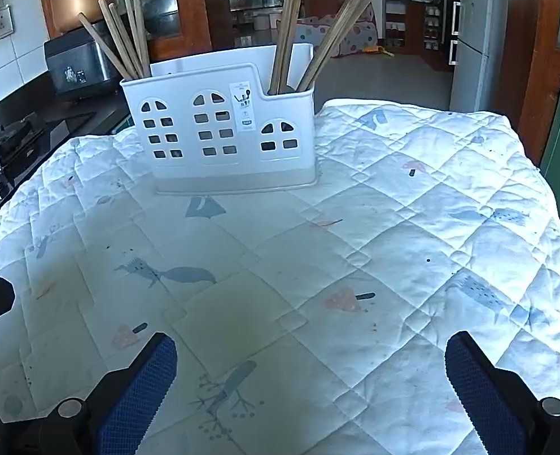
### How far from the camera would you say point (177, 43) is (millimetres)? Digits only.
1024

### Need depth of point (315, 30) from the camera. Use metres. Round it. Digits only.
3.47

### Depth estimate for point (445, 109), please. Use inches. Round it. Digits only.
93

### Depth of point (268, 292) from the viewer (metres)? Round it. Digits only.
0.27

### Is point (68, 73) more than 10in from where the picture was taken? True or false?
True

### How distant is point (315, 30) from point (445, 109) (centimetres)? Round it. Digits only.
193

